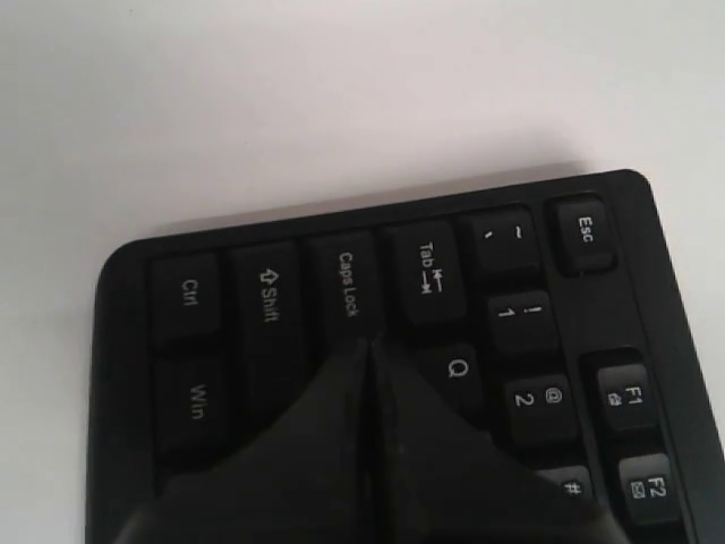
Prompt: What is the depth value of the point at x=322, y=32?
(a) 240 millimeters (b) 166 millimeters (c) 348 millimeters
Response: (b)

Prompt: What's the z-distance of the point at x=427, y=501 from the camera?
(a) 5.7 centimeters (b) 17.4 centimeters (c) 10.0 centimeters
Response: (a)

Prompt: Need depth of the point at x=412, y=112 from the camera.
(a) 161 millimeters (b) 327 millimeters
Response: (a)

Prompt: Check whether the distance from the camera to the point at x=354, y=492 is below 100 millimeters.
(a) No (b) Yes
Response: (b)

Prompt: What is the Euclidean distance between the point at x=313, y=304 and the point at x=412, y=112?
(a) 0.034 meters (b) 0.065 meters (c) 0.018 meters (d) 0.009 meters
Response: (b)

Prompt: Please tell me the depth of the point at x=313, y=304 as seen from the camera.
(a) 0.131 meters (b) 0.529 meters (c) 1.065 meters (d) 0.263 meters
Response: (a)

